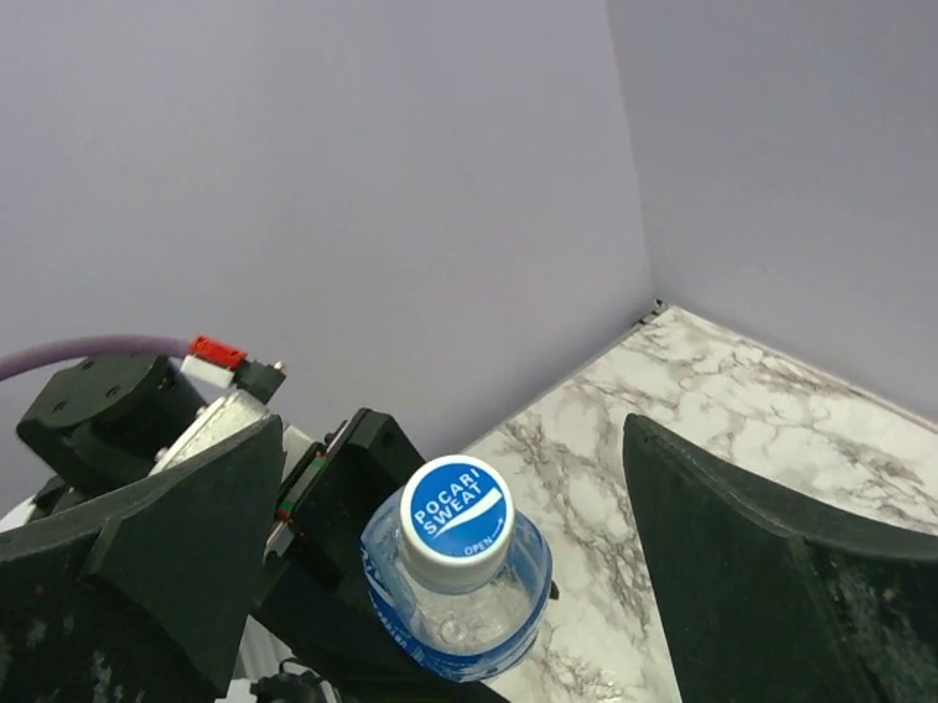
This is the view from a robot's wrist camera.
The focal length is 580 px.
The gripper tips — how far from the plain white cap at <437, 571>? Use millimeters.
My estimate: 35 mm.
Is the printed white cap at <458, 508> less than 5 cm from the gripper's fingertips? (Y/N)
Y.
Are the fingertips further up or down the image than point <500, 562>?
In the image, the fingertips appear further up.
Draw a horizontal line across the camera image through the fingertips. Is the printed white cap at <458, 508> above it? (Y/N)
N.
